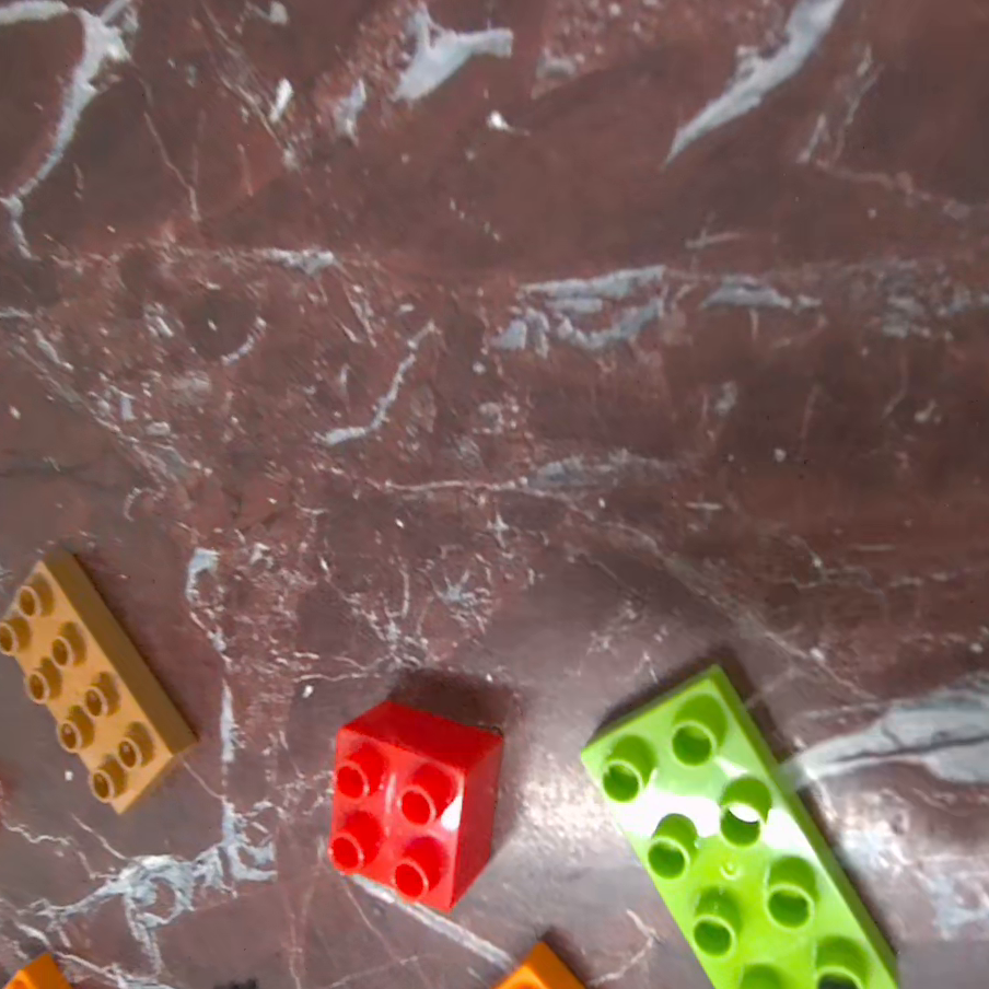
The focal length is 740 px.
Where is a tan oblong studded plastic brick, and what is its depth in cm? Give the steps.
Location: (90, 678)
Endpoints: (22, 584), (155, 781)
Size in the image = sqrt((155 - 22)^2 + (781 - 584)^2) = 238 px
True size: about 6.4 cm
Distance from the camera = focal length * true size / size in the image = 740 * 6.4 / 238 = 19.9 cm
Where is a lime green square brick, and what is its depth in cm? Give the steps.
Location: (760, 897)
Endpoints: (671, 912), (814, 826)
Size in the image = sqrt((814 - 671)^2 + (912 - 826)^2) = 167 px
True size: about 3.4 cm
Distance from the camera = focal length * true size / size in the image = 740 * 3.4 / 167 = 15.1 cm
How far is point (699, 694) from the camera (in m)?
0.138
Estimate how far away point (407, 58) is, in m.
0.146
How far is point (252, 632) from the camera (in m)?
0.191
